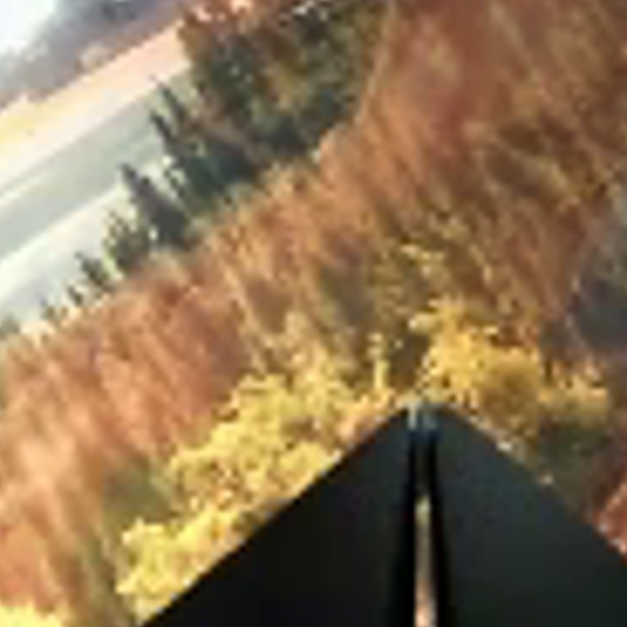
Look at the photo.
Operator: What distance is the point at (180, 262) from the camera at (millimetres)?
Robot: roughly 668 mm
Operator: The point at (425, 357) is how far from the camera (millimetres)?
Robot: roughly 699 mm
Operator: What's the camera's distance to the point at (44, 30) (millimetres)?
Robot: roughly 672 mm
Operator: What's the straight distance from the point at (44, 30) over to the point at (180, 262) (millimetres)?
Robot: roughly 111 mm
Operator: distance camera the point at (419, 23)
(in millimetres)
Robot: roughly 745 mm
Operator: Let me know the depth of the point at (534, 44). (in millimetres)
Robot: roughly 767 mm
Operator: How far does the camera sit from the point at (323, 337) (millimetres)?
Robot: roughly 683 mm
